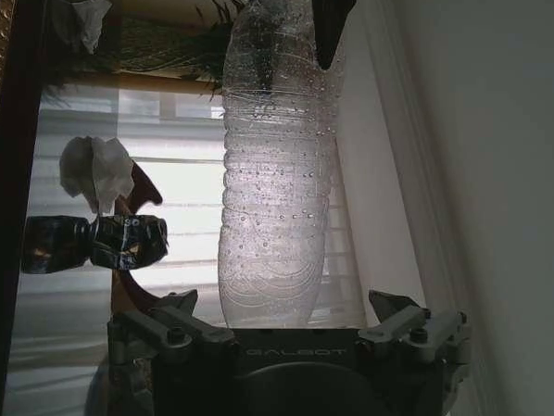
Question: Quick check: how far is the spot at (385,8) from the spot at (486,15)? (in m) A rough figure will do. Digits only.
Answer: 0.9

Question: Depth of the spot at (206,256) minus depth of the spot at (486,15)? (in m) A rough figure will do. Digits only.
Answer: 0.7

Question: What is the distance between the camera and the spot at (385,8)? (in m) A rough figure will do. Digits only.
Answer: 2.5

Question: So how far is the spot at (206,256) from the spot at (216,148)? (in m) A rough figure will do. Digits only.
Answer: 0.8

Question: What distance is the spot at (188,59) from the camera at? (in m) A rough figure will do. Digits only.
Answer: 2.2

Question: distance camera the spot at (500,385)
(in m) A rough figure will do. Digits only.
Answer: 1.7

Question: What's the depth to the spot at (207,214)? (in m) A rough figure will do. Digits only.
Answer: 2.6

Question: Depth to the spot at (216,148), please. (in m) A rough figure will do. Digits only.
Answer: 2.8

